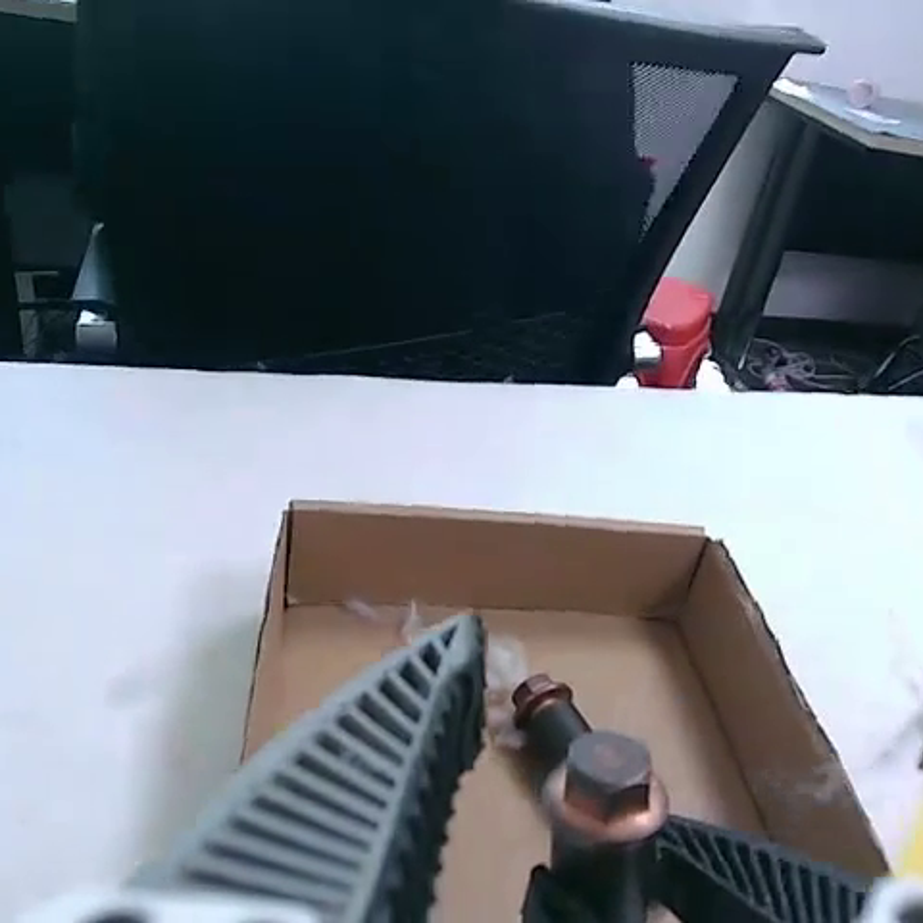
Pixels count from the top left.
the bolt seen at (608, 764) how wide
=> The bolt seen at (608, 764) is approximately 1.3 centimetres in width.
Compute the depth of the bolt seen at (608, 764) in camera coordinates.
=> Looking through the camera, the bolt seen at (608, 764) is about 13.9 centimetres away.
